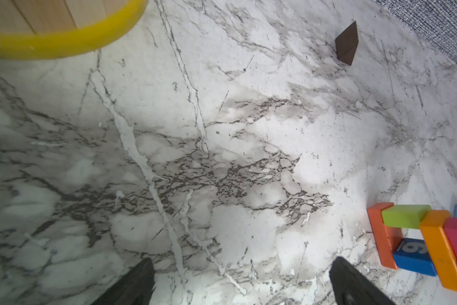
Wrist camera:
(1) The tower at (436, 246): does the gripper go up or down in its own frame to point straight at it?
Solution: Down.
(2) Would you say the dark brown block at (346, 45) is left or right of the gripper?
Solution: Right.
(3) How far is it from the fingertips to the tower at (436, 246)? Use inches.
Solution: About 7.1in.
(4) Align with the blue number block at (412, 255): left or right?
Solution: Right.
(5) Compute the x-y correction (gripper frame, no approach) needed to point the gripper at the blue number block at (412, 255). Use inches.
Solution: Right 6.6in / down 2.5in.
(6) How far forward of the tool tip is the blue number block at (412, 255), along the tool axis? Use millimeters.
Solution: About 56mm.
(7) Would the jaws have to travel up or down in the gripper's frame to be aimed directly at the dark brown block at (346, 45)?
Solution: Up.
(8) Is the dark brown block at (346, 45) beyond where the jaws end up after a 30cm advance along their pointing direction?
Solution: Nope.
